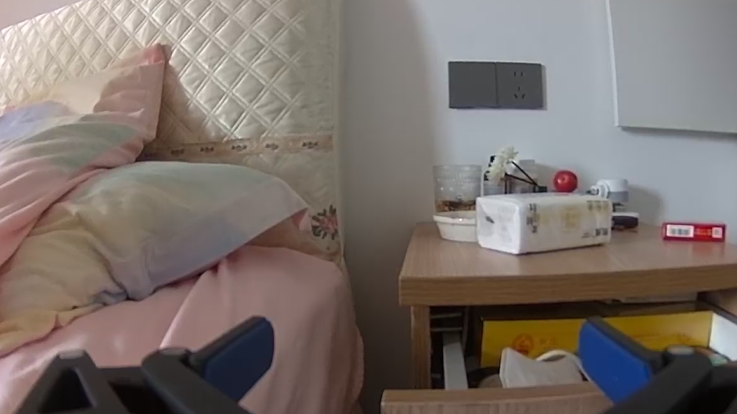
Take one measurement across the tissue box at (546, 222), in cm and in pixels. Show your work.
True size ≈ 15.9 cm
Endpoints: (477, 224), (610, 221)
Apparent size = sqrt((610 - 477)^2 + (224 - 221)^2) = 133 px
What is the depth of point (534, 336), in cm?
44.4
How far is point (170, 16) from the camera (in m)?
0.680
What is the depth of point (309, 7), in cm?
70.7
